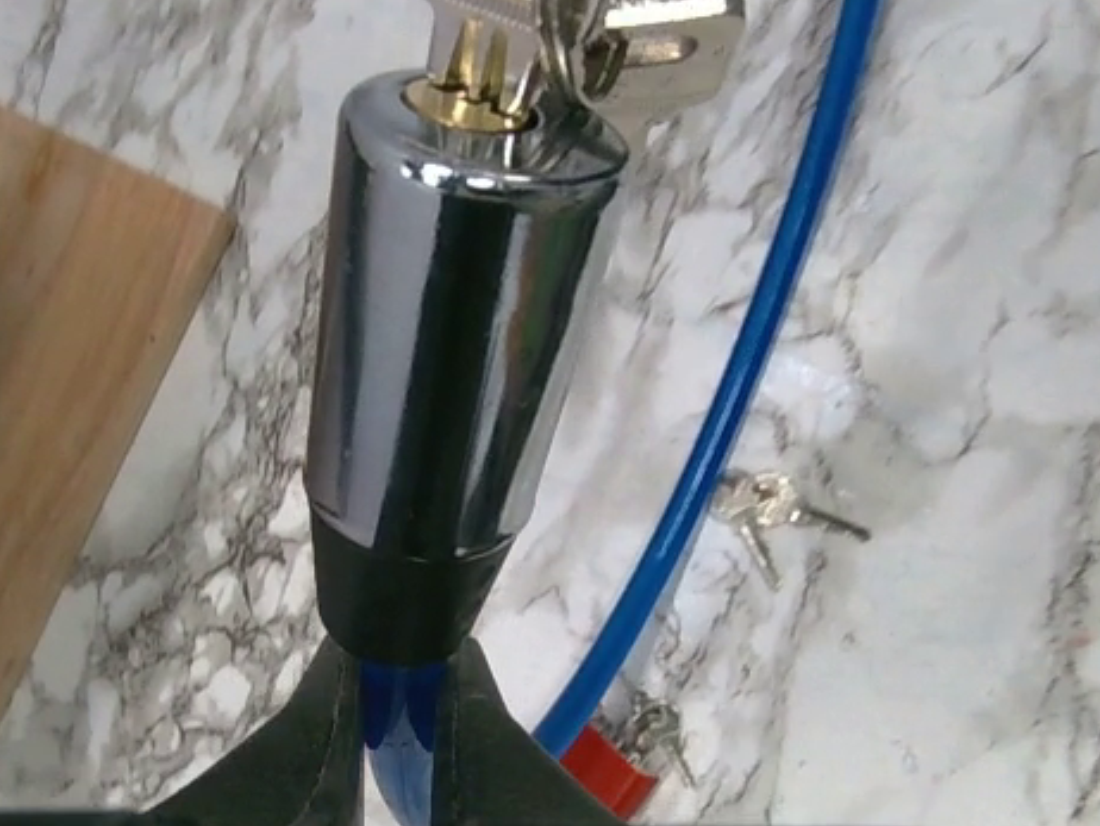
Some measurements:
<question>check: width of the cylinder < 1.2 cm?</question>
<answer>no</answer>
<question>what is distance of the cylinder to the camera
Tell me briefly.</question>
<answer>The cylinder lies at roughly 8.4 cm from the camera.</answer>
